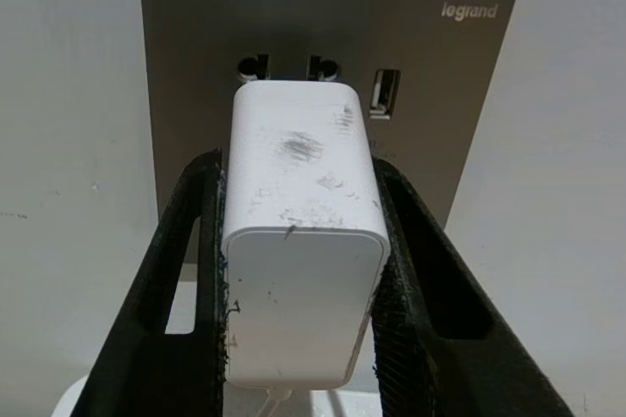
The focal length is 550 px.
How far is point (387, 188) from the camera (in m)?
0.113
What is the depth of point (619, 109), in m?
0.143
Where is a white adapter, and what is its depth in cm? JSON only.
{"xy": [302, 245], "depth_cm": 9.5}
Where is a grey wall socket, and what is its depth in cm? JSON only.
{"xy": [464, 101], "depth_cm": 13.6}
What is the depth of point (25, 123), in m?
0.151
